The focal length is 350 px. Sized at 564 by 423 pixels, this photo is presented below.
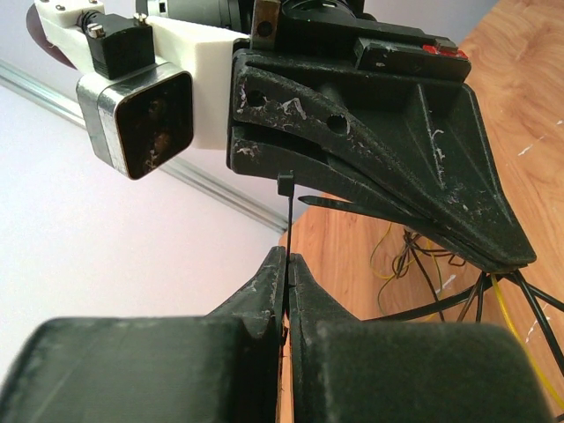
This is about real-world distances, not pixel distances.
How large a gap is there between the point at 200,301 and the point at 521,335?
543 millimetres

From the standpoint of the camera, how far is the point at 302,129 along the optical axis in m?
0.13

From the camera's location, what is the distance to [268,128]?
145 mm

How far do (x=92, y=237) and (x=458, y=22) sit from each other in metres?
0.73

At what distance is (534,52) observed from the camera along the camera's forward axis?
365 mm

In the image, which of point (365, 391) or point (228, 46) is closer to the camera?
point (365, 391)

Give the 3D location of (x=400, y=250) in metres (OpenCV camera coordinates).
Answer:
(0.133, 0.042, 0.403)

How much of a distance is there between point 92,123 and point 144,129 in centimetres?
2.0

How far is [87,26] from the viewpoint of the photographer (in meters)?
0.12

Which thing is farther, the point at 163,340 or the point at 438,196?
the point at 438,196

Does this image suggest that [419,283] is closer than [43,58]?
Yes

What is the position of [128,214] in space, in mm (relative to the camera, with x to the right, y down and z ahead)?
(-323, 0, 695)

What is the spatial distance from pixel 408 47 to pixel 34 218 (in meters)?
0.67

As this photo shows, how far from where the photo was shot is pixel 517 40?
39.9cm

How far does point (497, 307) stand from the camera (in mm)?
263

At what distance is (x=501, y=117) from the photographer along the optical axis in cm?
36.0

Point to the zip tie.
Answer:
(284, 187)

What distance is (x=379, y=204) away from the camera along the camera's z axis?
0.446 ft
